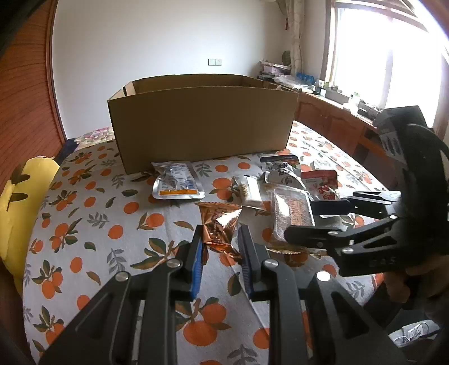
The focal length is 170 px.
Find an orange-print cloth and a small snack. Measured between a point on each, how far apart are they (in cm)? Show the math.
Orange-print cloth: at (100, 225), depth ≈ 17.0 cm
Small snack: at (178, 181), depth ≈ 21.9 cm
Difference across the image ≈ 10.8 cm
Depth difference = 21.9 - 17.0 = 4.9 cm
Distance = sqrt(difference across the image^2 + depth difference^2) = sqrt(10.8^2 + 4.9^2) = 11.9 cm
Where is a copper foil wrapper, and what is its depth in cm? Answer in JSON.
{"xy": [219, 217], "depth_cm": 12.4}
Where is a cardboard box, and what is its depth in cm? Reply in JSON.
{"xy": [172, 117], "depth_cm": 21.2}
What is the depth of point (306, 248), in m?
0.153
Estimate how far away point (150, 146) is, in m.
0.230
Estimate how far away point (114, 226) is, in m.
0.172
